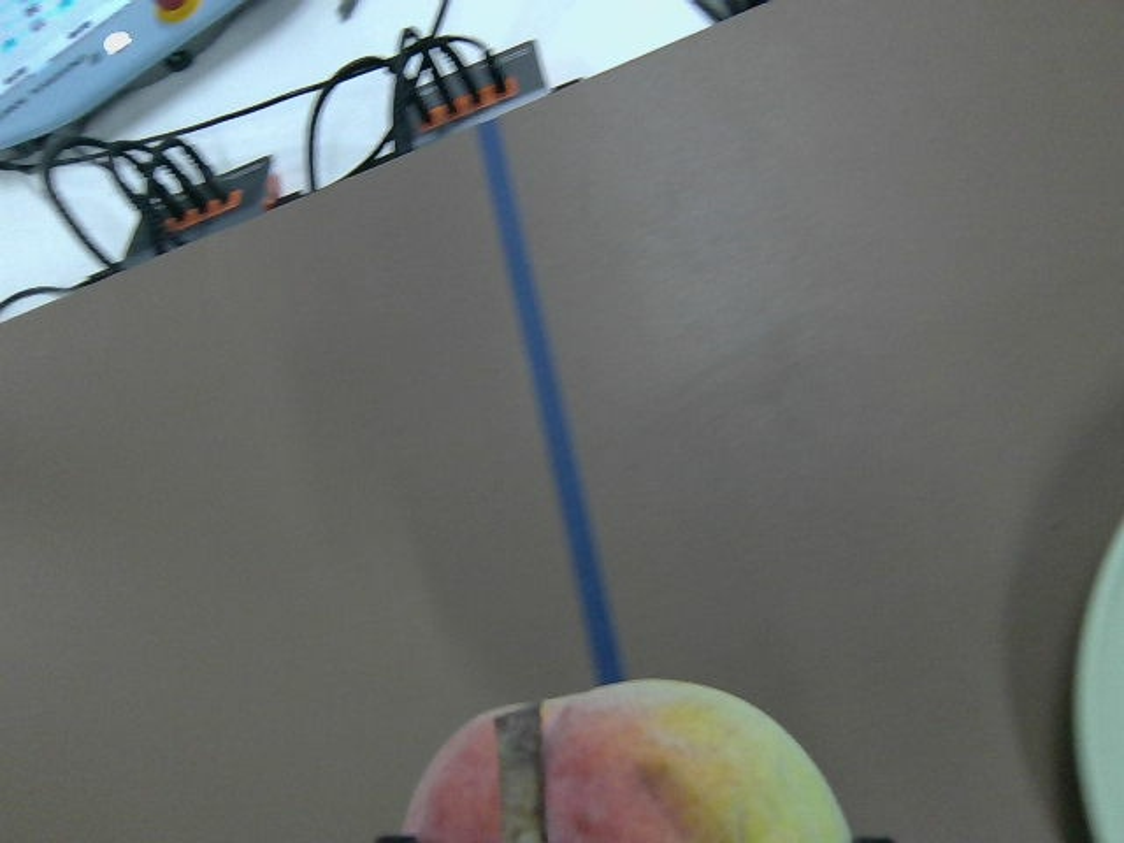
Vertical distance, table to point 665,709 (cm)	15
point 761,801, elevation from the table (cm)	15
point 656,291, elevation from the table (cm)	0
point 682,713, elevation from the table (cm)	15
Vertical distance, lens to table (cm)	30
